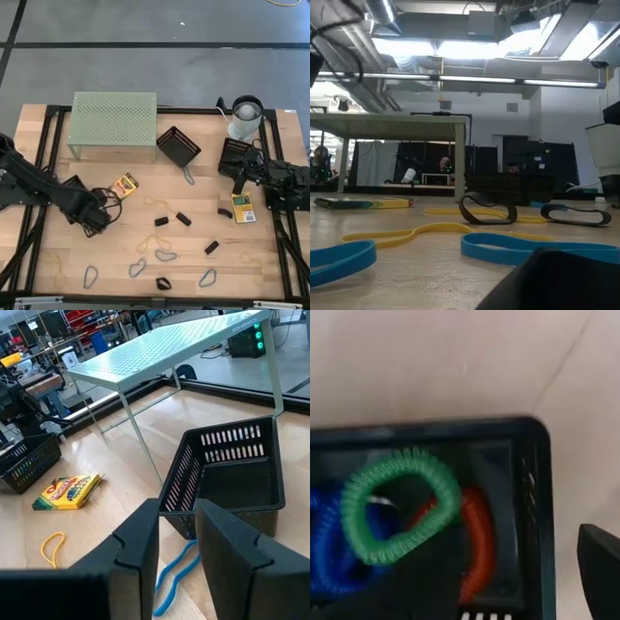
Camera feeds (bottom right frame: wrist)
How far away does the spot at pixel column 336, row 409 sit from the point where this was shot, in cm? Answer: 16.9 cm.
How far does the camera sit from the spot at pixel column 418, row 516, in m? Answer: 0.169 m.
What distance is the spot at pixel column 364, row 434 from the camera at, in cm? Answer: 10.6 cm.
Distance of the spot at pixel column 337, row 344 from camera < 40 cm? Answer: Yes.
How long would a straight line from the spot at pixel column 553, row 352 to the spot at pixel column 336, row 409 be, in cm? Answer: 10.0 cm.
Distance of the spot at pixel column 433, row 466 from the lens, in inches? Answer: 5.9 in.
